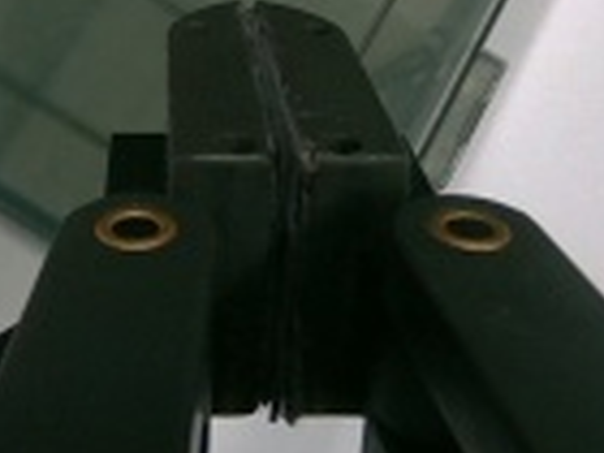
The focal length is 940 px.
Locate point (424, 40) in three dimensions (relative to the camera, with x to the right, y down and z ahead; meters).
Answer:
(0.017, -0.027, 0.137)

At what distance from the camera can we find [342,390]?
0.092m

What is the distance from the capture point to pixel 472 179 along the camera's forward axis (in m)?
0.177

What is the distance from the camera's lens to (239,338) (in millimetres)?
89

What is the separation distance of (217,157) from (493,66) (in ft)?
0.355

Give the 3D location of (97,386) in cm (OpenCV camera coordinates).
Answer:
(-1.4, 1.1, 6.2)

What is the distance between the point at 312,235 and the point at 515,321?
0.022 m

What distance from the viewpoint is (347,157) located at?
0.086 metres

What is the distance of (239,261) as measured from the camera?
0.288 feet

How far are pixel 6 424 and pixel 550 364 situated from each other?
3.6 cm

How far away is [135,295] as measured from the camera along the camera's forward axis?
7.1 centimetres

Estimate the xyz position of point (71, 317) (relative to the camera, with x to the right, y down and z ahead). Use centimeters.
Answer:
(-1.7, 0.7, 6.8)

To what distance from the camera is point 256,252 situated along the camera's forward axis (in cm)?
8.7

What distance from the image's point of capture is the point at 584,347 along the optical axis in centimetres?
6.9

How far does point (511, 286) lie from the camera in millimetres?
75

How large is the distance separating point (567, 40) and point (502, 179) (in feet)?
0.104
